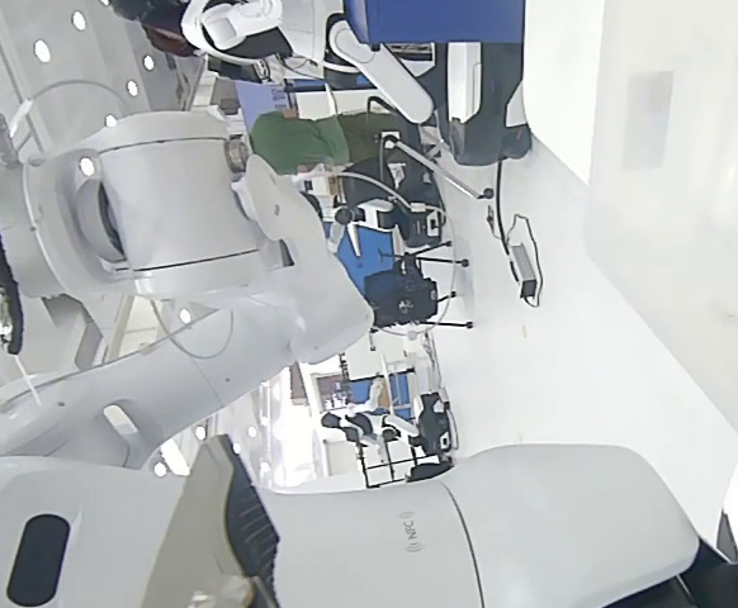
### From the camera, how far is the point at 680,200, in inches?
~16.0 inches

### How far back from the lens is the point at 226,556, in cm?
~9.6 centimeters

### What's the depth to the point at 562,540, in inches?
~17.3 inches

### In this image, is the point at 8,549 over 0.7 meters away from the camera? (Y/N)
N

